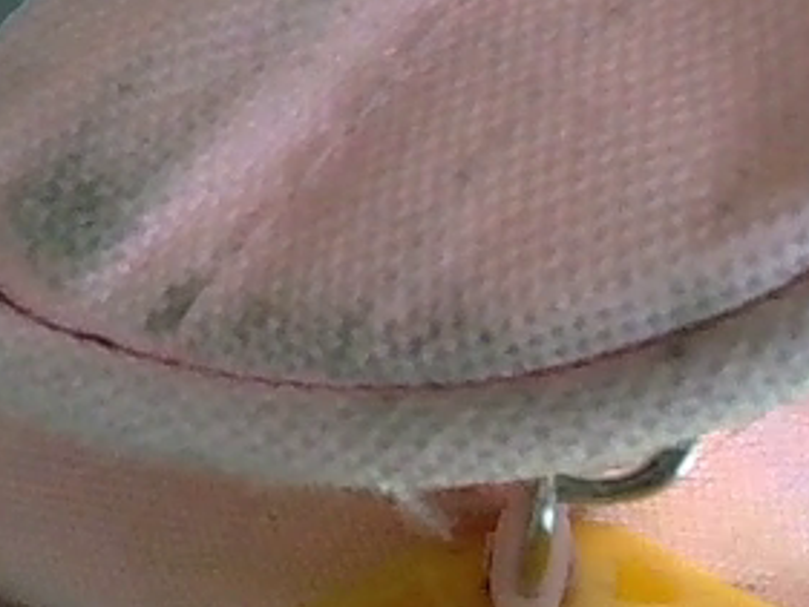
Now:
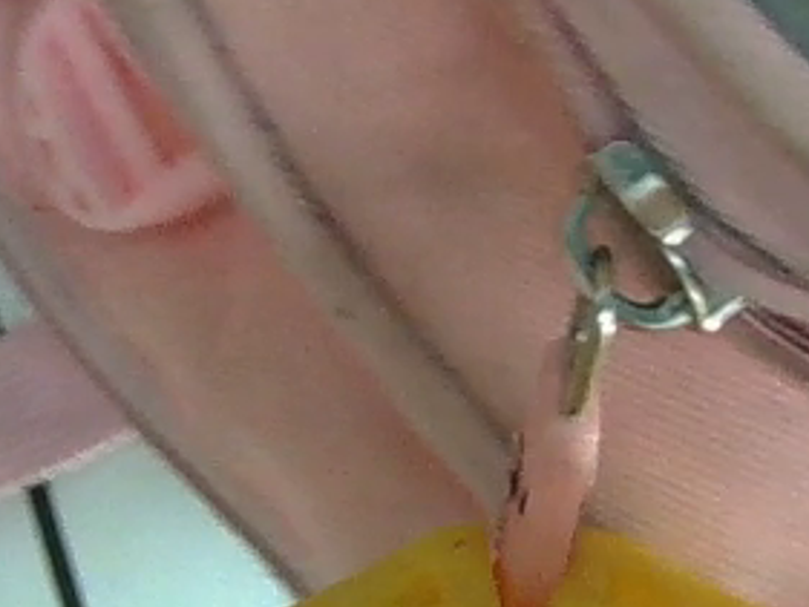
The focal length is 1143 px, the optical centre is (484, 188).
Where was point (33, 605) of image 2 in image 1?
out of view
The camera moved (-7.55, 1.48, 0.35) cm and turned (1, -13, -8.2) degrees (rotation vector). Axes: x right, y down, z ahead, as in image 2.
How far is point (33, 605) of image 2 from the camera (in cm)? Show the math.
Same point in image 1: out of view, so can't triangulate
Depth ~ 17.8 cm
